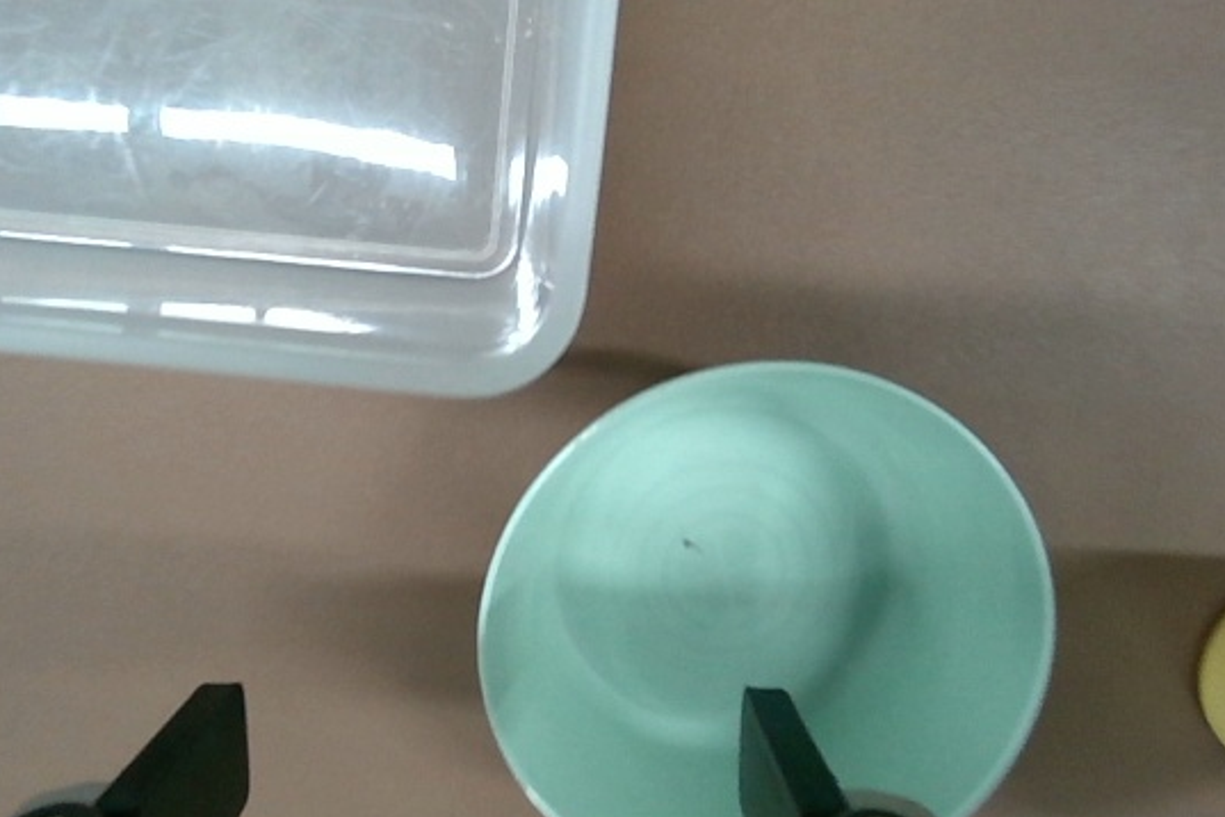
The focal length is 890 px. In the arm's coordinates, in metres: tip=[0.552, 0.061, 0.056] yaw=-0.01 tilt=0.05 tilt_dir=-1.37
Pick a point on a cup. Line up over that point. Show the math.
Cup: pixel (792, 526)
Spot straight below the gripper: (498, 684)
Offset right in the image: about 0.073 m
Offset up in the image: about 0.024 m
Image right, in the arm's axes = (cos(yaw), sin(yaw)) = (cos(-0.01), sin(-0.01)) = (1.000, -0.010)
Image up, in the arm's axes = (-sin(yaw), cos(yaw)) = (0.010, 1.000)
Move = offset right * image right + offset up * image up = 0.073 * (1.000, -0.010) + 0.024 * (0.010, 1.000) = (0.073, 0.023) m
Goal = tip + move = (0.552, 0.061) + (0.073, 0.023) = (0.625, 0.084) m
Distance to move = sqrt(0.073^2 + 0.023^2) = 0.077 m
Already lined up (within 0.02 m)? 0.077 >= 0.02, so no
